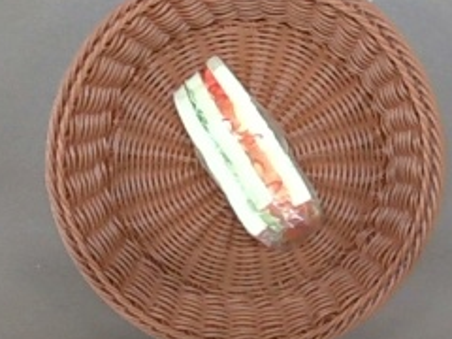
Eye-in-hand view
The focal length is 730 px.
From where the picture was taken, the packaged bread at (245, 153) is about 0.493 meters away.
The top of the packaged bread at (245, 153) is 0.126 meters above the table.
